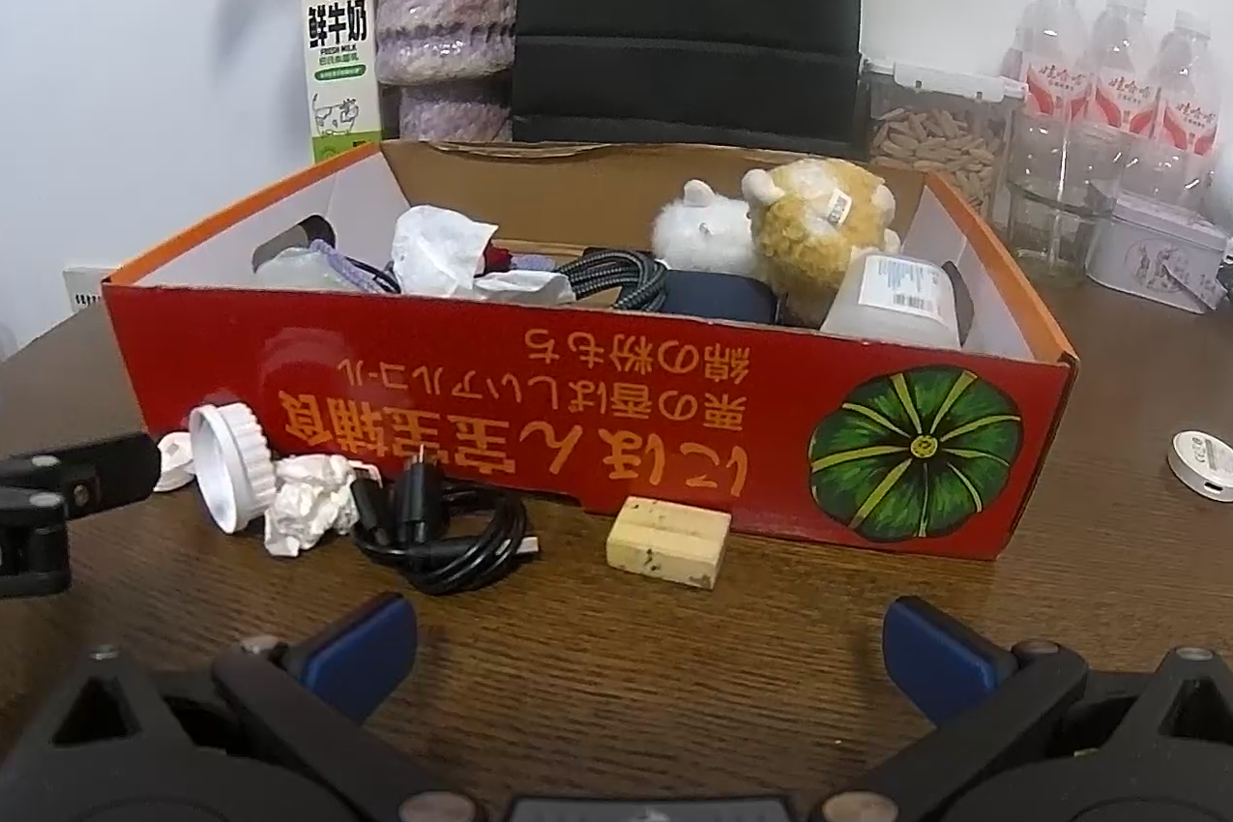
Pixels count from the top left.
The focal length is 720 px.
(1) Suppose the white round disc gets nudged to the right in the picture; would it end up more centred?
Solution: no
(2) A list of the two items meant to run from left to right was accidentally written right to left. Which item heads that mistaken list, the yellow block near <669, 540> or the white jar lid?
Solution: the yellow block
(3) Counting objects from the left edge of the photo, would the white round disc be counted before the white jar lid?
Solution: no
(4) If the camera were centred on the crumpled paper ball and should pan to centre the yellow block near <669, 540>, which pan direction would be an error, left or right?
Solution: left
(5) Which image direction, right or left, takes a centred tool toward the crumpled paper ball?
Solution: left
